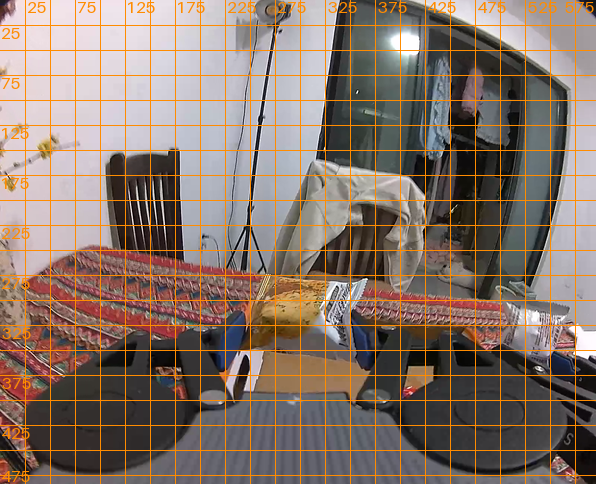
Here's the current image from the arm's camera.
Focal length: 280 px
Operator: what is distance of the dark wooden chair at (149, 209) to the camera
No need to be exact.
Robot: About 83 centimetres
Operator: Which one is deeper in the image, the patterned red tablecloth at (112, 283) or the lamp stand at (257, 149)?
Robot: The lamp stand
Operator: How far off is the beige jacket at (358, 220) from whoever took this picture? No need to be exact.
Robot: About 108 centimetres
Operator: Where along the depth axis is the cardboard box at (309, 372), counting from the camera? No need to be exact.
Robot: About 34 centimetres
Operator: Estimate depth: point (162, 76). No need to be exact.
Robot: About 75 centimetres
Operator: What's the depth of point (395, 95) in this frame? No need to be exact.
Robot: About 168 centimetres
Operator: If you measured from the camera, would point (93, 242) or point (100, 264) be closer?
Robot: Point (100, 264)
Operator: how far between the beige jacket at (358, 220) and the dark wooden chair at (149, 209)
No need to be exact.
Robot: About 78 centimetres
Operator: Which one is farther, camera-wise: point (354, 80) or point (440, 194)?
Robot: Point (440, 194)
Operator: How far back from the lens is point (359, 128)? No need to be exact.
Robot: About 179 centimetres
